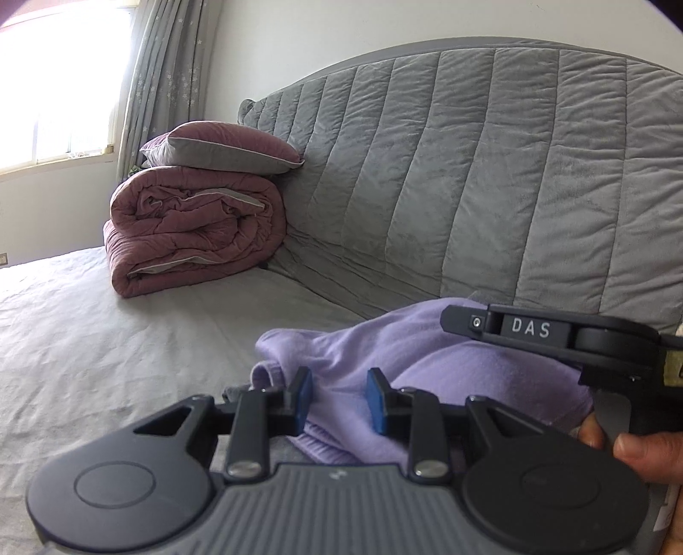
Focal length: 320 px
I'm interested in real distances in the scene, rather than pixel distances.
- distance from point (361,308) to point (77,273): 0.917 m
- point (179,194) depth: 0.720 m
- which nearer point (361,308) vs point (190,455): Point (190,455)
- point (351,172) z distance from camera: 0.722 m
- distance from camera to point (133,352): 0.463 m
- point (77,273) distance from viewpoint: 0.790 m
